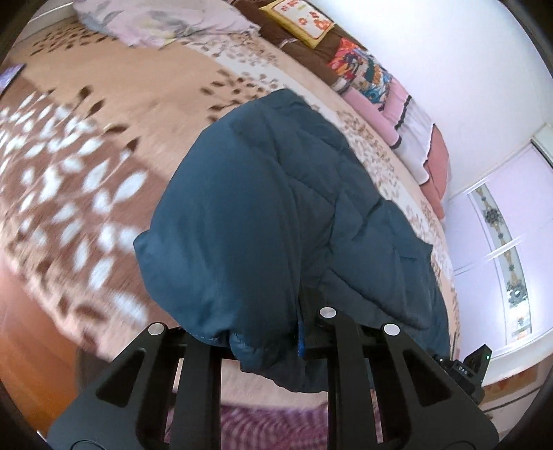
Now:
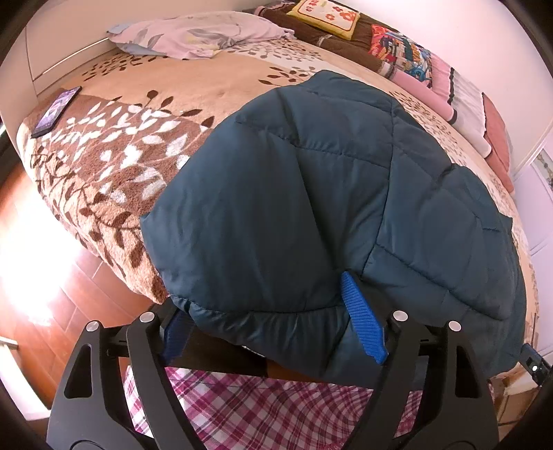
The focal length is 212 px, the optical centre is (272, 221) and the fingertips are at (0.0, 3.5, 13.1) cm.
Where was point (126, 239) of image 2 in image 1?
[52, 288]
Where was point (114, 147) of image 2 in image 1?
[35, 167]
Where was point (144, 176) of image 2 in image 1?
[62, 214]
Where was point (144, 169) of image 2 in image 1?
[62, 205]
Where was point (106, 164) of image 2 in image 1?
[26, 190]
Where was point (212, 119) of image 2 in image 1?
[135, 144]
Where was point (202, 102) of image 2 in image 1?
[131, 116]
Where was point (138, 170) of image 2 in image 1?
[56, 205]
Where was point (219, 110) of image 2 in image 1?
[145, 129]
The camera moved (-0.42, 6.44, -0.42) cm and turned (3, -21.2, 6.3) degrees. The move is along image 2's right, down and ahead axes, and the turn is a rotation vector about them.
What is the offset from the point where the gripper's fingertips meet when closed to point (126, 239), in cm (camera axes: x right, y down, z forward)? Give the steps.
Same point in image 1: (52, 288)
Lens distortion: too large to triangulate
Depth ~ 15.0 cm
Right of the camera ~ -12.6 cm
Down from the camera ~ 1.5 cm
Offset = (right, down, depth) - fingertips = (-12.6, 1.5, 15.0) - (0.0, 3.5, 13.1) = (-12.6, -2.0, 1.9) cm
Is that point where the fingertips would close? no
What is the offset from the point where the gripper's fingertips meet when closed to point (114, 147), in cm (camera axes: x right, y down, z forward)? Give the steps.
Same point in image 1: (35, 167)
Lens distortion: too large to triangulate
Depth ~ 18.6 cm
Right of the camera ~ -18.7 cm
Down from the camera ~ -8.7 cm
Offset = (right, down, depth) - fingertips = (-18.7, -8.7, 18.6) - (0.0, 3.5, 13.1) = (-18.7, -12.2, 5.5) cm
Is that point where the fingertips would close? no
